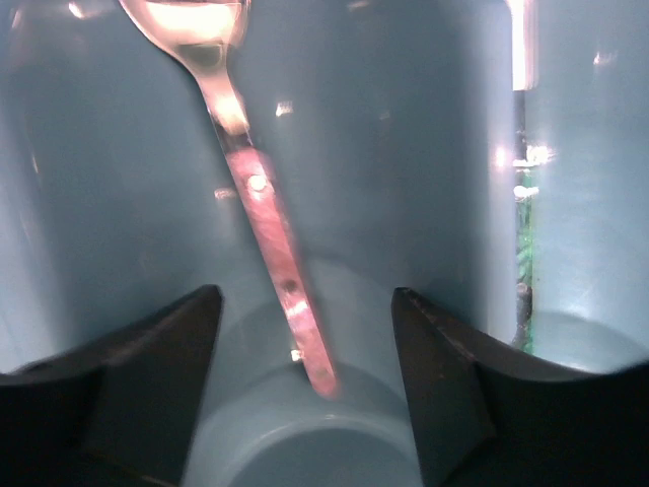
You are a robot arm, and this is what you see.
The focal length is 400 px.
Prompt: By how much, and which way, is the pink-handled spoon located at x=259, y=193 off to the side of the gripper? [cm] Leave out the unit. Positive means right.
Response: -1.8

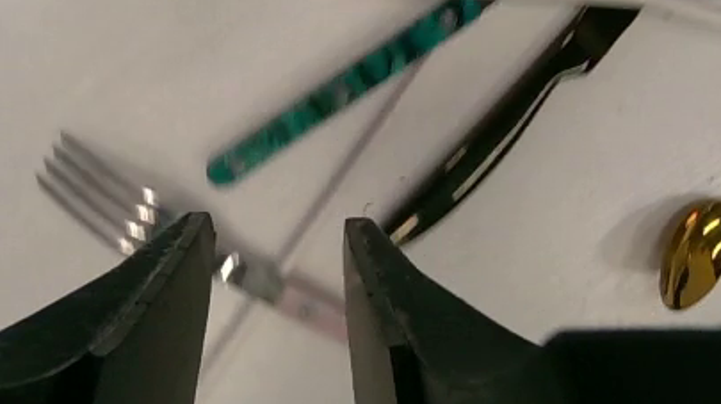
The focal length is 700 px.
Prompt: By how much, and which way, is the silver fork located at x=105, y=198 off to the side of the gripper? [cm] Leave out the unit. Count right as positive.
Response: -6.8

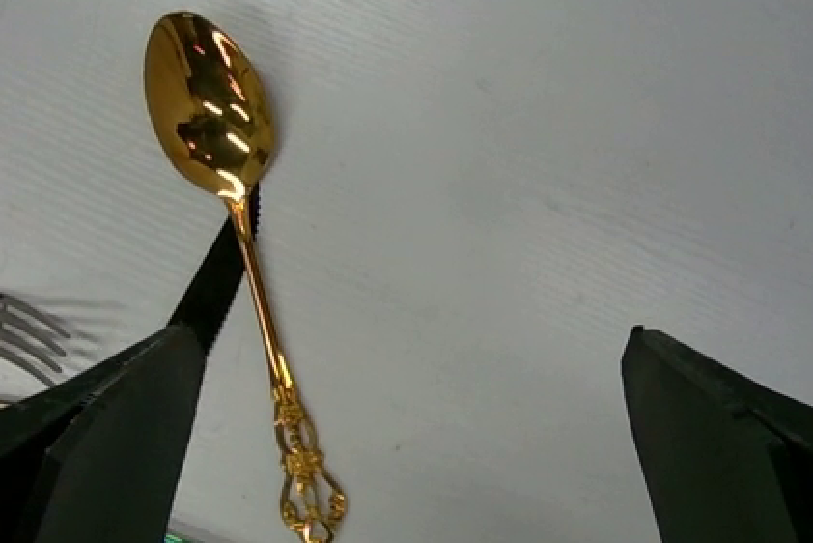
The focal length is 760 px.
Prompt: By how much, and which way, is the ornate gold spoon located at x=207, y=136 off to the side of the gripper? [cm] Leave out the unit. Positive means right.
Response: -7.1

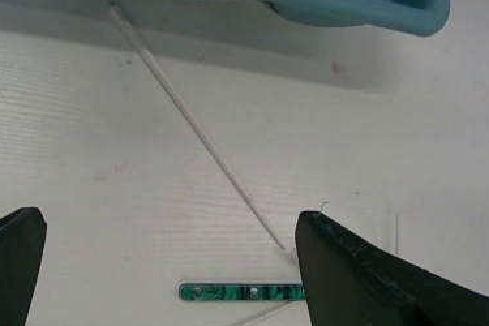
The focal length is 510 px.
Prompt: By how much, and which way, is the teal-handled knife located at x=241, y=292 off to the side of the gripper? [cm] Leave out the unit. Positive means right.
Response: 4.4

